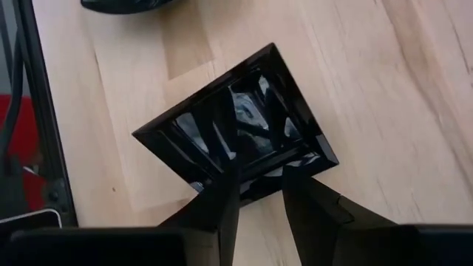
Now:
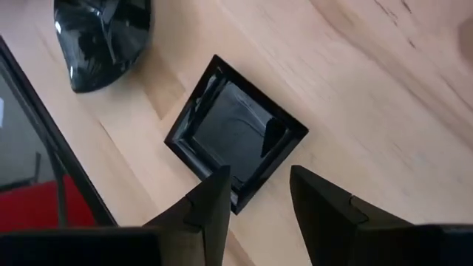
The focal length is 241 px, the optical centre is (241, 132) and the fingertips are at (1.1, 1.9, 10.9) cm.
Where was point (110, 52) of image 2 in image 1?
out of view
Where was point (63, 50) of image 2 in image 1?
out of view
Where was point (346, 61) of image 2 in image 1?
[403, 102]
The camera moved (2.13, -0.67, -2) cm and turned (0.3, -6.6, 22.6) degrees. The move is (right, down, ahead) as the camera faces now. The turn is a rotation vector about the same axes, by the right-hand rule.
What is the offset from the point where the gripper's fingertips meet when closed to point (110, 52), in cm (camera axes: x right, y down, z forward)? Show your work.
Same point in image 1: out of view, so can't triangulate
Depth ≈ 15.7 cm
Right of the camera ≈ -8.7 cm
Down from the camera ≈ -5.3 cm
From the fingertips = (right, down, depth) − fingertips = (-8.7, -5.3, 15.7) − (1.1, 1.9, 10.9) = (-9.8, -7.2, 4.8) cm
If I closed now, would that point be between the fingertips? no
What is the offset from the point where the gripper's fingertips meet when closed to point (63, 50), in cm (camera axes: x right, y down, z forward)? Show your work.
Same point in image 1: out of view, so can't triangulate
Depth ≈ 15.9 cm
Right of the camera ≈ -12.0 cm
Down from the camera ≈ -5.5 cm
From the fingertips = (right, down, depth) − fingertips = (-12.0, -5.5, 15.9) − (1.1, 1.9, 10.9) = (-13.1, -7.4, 5.0) cm
If I closed now, would that point be between the fingertips? no
